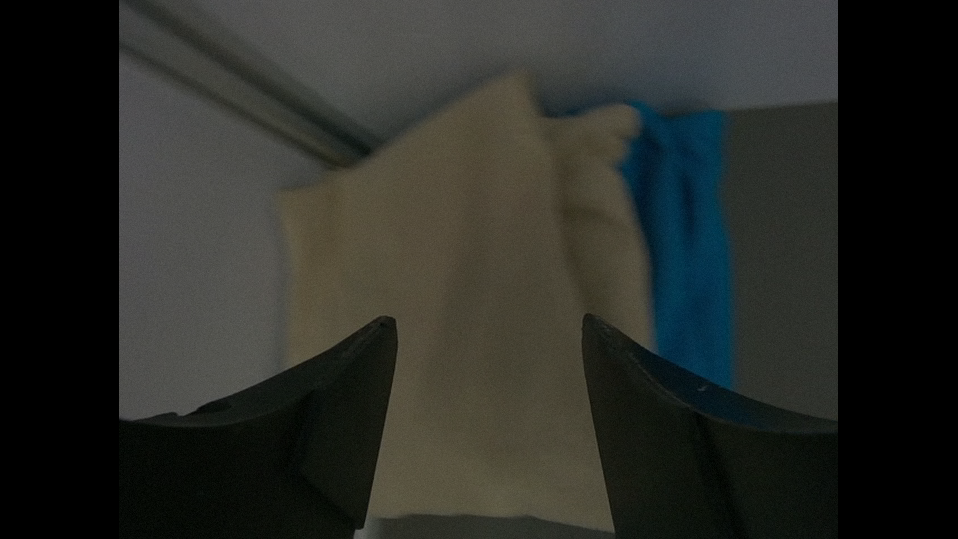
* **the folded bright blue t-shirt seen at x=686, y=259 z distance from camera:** 21 cm
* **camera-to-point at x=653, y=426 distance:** 8 cm
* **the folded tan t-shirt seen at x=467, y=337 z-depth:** 24 cm
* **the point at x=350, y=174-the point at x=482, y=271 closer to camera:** The point at x=482, y=271
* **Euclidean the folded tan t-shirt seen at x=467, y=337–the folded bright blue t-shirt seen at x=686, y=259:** 12 cm
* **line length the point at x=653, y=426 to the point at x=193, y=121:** 26 cm
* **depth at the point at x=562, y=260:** 21 cm
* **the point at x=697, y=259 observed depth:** 21 cm
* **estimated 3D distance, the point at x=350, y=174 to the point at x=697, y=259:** 22 cm
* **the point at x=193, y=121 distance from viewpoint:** 23 cm
